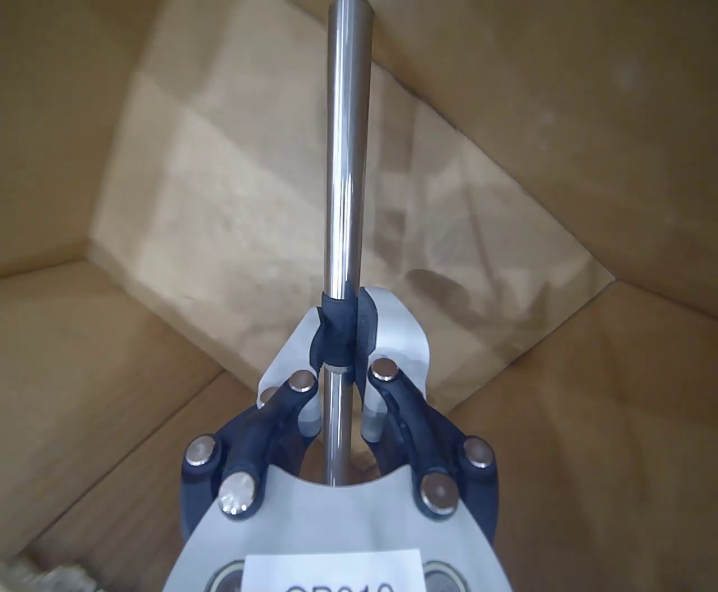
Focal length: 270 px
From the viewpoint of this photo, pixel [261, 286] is 18.1 centimeters away.
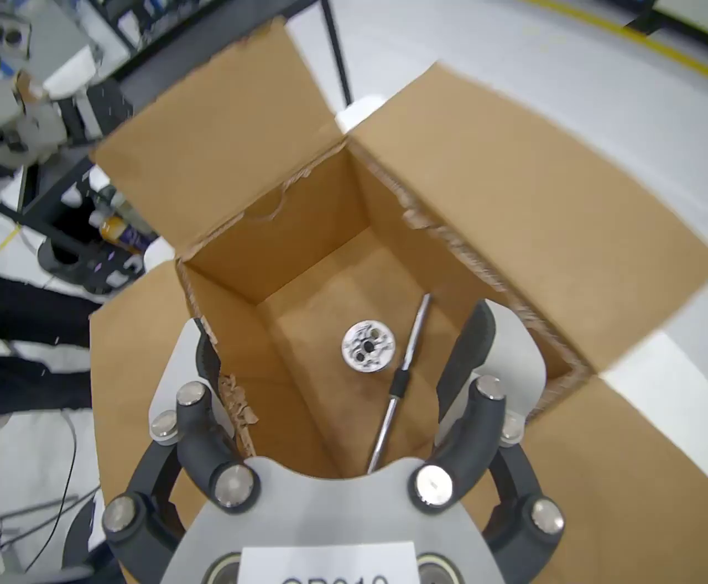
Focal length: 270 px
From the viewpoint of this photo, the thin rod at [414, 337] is 32.8 centimeters away.
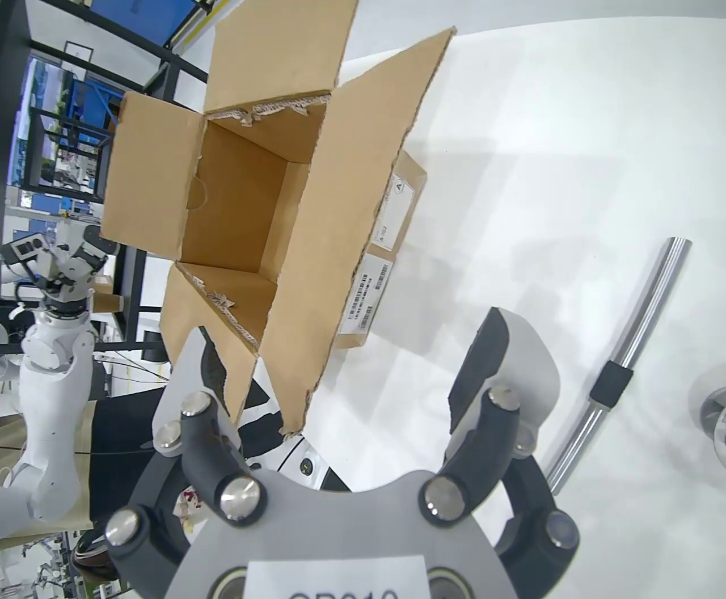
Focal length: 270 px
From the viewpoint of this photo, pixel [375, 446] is 35.5 centimeters away.
